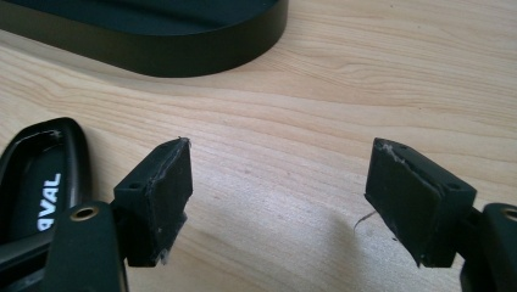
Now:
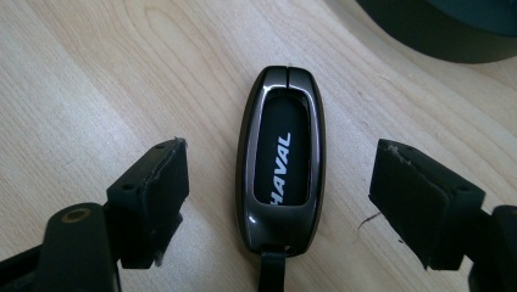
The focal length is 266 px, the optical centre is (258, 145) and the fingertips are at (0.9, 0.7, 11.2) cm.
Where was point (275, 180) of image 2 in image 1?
[40, 222]
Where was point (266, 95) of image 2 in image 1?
[15, 148]
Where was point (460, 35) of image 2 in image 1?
[185, 45]
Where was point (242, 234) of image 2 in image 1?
out of view
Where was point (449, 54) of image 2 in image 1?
[206, 68]
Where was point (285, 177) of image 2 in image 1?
[54, 215]
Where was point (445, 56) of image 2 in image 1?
[207, 71]
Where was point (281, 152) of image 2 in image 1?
[47, 194]
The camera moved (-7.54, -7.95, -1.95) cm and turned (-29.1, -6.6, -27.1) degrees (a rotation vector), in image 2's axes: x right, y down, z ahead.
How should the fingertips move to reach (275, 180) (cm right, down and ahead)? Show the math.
Same point in image 1: (40, 222)
Lens distortion: small
Without the rotation = (40, 222) rotated by (29.1, 6.6, 27.1) degrees = (93, -13)
Disparity in y = -13 − 180 = -193 px
Pixels from centre = -13 − 145 = -158 px
Depth = (focal length × move down − pixels from centre × move ahead) ÷ disparity = (266 × (-7.95) − (-158) × (-1.95)) ÷ (-193) = (-2114.7 − 308.1) ÷ (-193) = -2422.8 ÷ (-193) = 12.6 cm
Right of the camera = (x − centre x) × depth ÷ focal length = (275 − 258) × 12.6 ÷ 266 = 0.8 cm
Down from the camera = (y − centre y) × depth ÷ focal length = (180 − 145) × 12.6 ÷ 266 = 1.7 cm
Offset = (right, down, depth) − fingertips = (0.8, 1.7, 12.6) − (0.9, 0.7, 11.2) = (-0.1, 1.0, 1.4) cm
Between the fingers? maybe
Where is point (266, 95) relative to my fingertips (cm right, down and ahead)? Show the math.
Same point in image 1: (15, 148)
Lens distortion: small
Without the rotation = (15, 148) rotated by (29.1, 6.6, 27.1) degrees = (76, -117)
Disparity in y = -117 − 95 = -212 px
Pixels from centre = -117 − 145 = -262 px
Depth = (focal length × move down − pixels from centre × move ahead) ÷ disparity = (266 × (-7.95) − (-262) × (-1.95)) ÷ (-212) = (-2114.7 − 510.9) ÷ (-212) = -2625.6 ÷ (-212) = 12.4 cm
Right of the camera = (x − centre x) × depth ÷ focal length = (266 − 258) × 12.4 ÷ 266 = 0.4 cm
Down from the camera = (y − centre y) × depth ÷ focal length = (95 − 145) × 12.4 ÷ 266 = -2.3 cm
Offset = (right, down, depth) − fingertips = (0.4, -2.3, 12.4) − (0.9, 0.7, 11.2) = (-0.5, -3.0, 1.2) cm
Between the fingers? no
